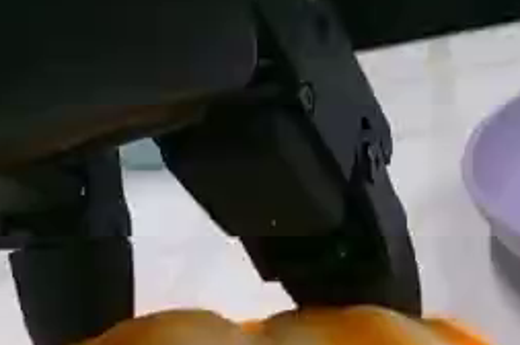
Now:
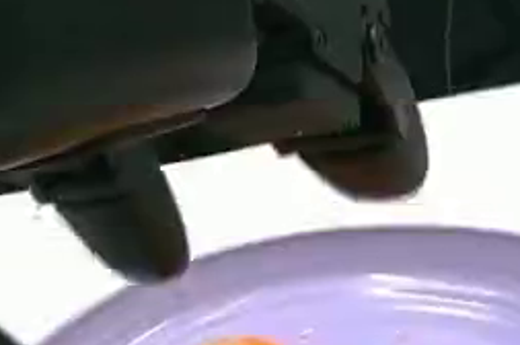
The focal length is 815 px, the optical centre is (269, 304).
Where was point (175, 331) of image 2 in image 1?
out of view
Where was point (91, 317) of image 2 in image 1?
out of view
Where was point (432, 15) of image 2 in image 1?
out of view
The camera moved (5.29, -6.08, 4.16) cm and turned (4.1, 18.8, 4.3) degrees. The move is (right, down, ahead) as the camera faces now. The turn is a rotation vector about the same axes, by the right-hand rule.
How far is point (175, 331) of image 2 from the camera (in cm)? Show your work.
Match in image 1: out of view, so can't triangulate
Depth ≈ 26.9 cm
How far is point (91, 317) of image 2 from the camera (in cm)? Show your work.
Match in image 1: out of view, so can't triangulate
Depth ≈ 25.8 cm
